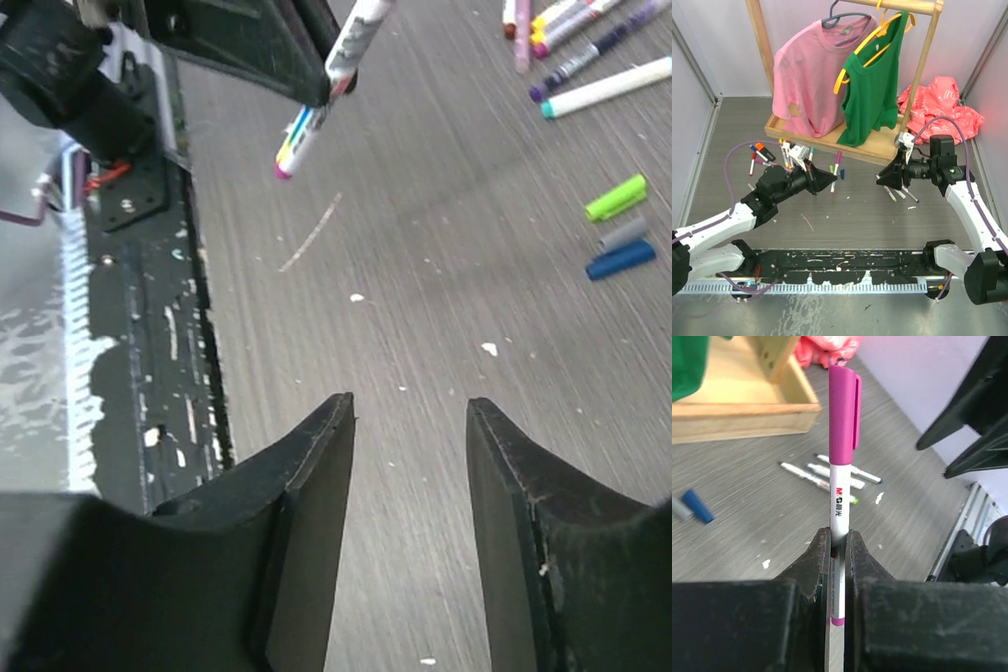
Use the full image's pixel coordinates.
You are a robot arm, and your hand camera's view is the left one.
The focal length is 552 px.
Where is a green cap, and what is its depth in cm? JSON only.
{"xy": [616, 196], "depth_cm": 35.7}
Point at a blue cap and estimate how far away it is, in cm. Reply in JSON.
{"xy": [620, 260], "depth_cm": 34.1}
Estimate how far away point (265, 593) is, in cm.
6.5
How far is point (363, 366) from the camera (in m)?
0.377
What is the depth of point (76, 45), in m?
0.421
